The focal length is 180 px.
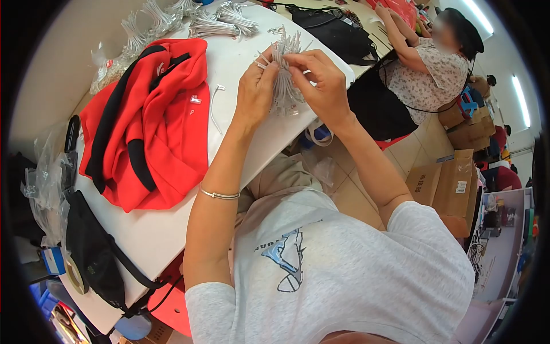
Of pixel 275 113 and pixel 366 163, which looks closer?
pixel 366 163

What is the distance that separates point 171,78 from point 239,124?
0.533 feet

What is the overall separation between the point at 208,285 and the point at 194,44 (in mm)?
452

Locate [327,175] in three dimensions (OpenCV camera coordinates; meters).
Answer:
(0.331, 0.004, 1.128)

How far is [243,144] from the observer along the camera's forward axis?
24.7 cm

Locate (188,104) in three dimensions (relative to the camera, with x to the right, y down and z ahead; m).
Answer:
(-0.169, -0.135, 0.287)

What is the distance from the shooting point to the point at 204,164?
0.290 m

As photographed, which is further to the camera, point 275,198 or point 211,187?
point 275,198

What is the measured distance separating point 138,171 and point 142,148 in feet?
0.138

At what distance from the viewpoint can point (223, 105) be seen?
309mm

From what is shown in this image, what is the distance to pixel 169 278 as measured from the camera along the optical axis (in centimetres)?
28.2

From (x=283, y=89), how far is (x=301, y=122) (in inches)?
2.89

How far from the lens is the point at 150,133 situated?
250 millimetres

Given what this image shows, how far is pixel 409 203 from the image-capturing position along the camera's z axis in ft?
0.790

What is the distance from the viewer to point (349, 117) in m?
0.251

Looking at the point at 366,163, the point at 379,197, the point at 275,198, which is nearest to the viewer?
the point at 366,163

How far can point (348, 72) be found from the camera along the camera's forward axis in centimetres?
36.9

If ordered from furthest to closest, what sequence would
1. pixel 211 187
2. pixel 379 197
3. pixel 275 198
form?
1. pixel 275 198
2. pixel 379 197
3. pixel 211 187

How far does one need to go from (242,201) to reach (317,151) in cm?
70.0

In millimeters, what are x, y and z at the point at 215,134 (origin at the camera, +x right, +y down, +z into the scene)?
(-111, -73, 302)

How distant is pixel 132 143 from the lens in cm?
23.4

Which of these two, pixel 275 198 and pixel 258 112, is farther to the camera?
pixel 275 198

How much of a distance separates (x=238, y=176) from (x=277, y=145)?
105mm
